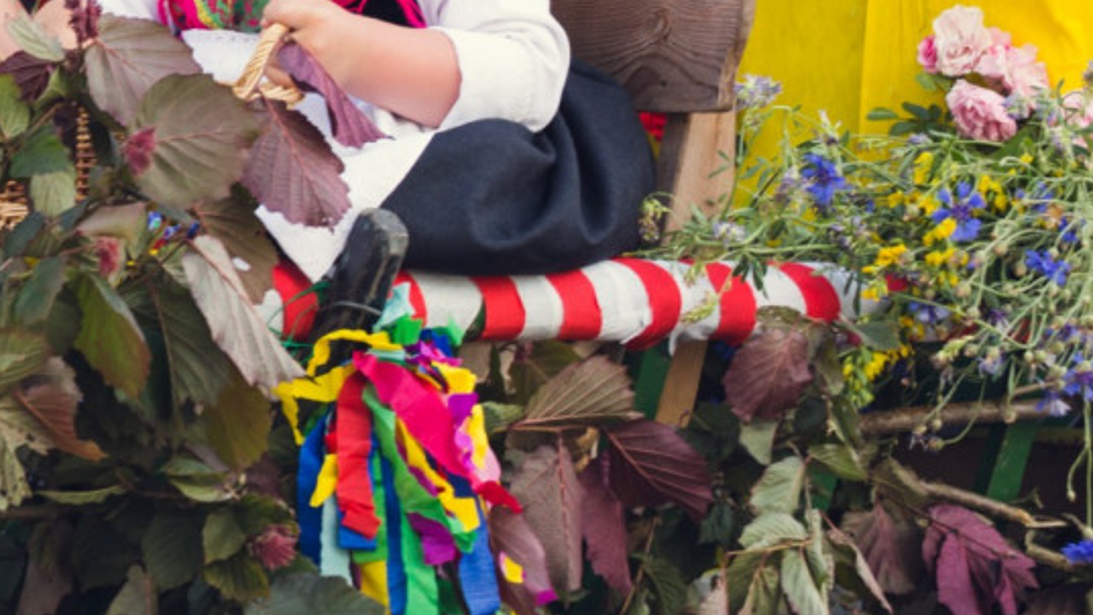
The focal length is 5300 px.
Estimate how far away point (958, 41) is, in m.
5.70
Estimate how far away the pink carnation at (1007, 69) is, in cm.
558.6
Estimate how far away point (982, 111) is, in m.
5.49
